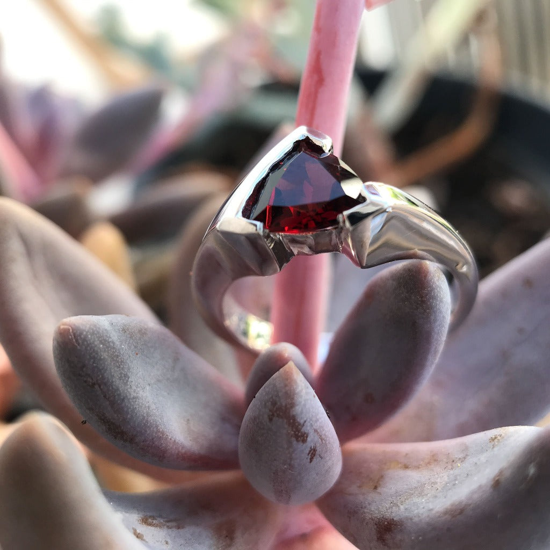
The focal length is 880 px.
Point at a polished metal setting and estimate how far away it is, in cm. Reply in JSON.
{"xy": [350, 236], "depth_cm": 6.4}
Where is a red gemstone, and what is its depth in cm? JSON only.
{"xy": [302, 192], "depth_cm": 6.4}
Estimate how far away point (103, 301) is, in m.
0.083
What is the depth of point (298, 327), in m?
0.082
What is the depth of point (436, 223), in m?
0.067
